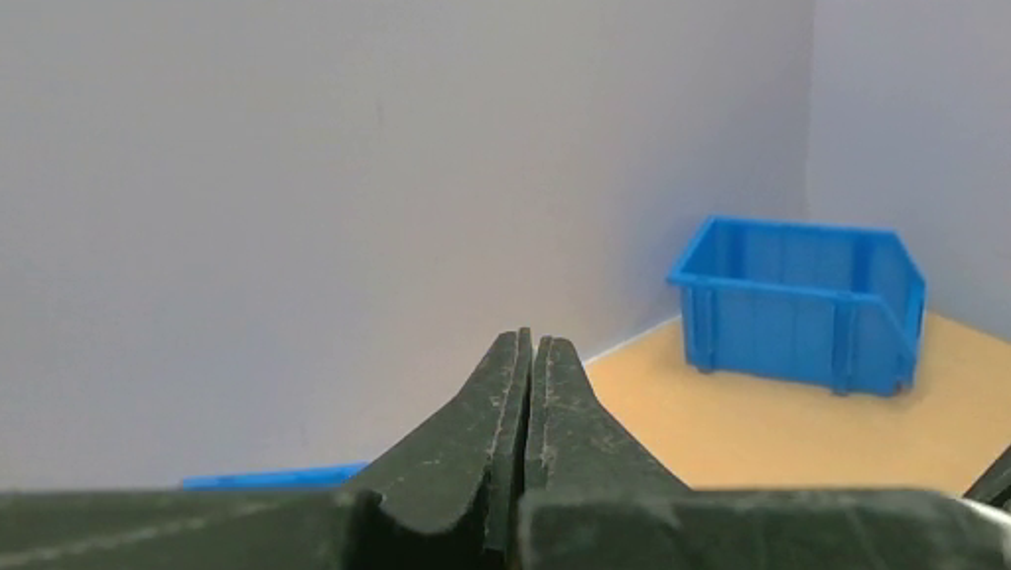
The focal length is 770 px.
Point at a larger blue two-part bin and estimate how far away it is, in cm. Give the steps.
Pixel: (818, 304)
Edge pixels: (683, 297), (922, 316)
Size in the image = sqrt((922 - 683)**2 + (316 - 297)**2) = 240 px
True size ~ 24.0 cm
Distance from the camera = focal length * true size / size in the image = 770 * 24.0 / 240 = 77.0 cm
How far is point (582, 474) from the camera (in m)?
0.082
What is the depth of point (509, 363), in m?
0.125
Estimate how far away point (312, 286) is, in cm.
64.0
